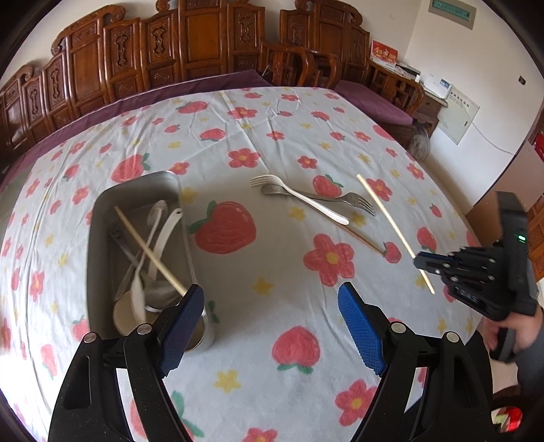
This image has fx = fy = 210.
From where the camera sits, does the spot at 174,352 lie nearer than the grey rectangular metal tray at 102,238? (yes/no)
Yes
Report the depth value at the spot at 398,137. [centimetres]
97.5 centimetres
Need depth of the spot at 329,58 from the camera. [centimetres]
60.4 centimetres
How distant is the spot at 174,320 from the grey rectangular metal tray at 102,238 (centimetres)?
20.8 centimetres
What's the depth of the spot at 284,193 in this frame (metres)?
0.298 metres
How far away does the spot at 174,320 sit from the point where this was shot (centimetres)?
7.9 centimetres
